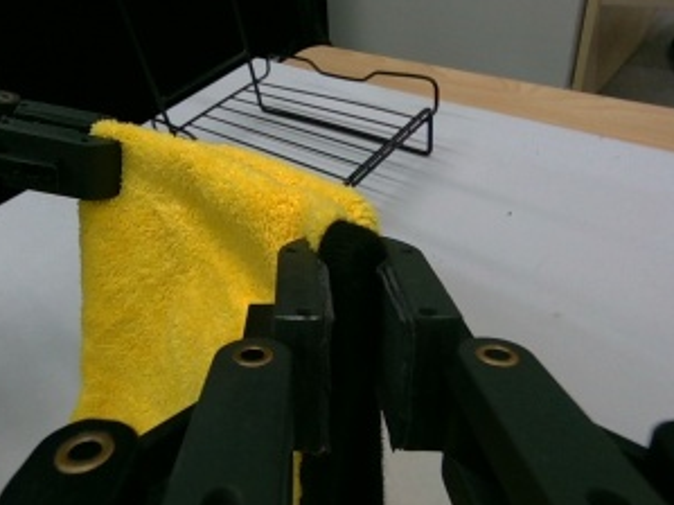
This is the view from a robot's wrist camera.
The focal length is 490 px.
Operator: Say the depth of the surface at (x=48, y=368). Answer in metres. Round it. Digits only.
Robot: 0.30
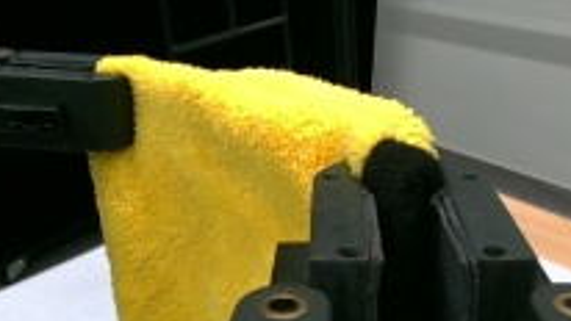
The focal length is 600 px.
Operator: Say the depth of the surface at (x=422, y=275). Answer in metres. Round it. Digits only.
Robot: 0.09
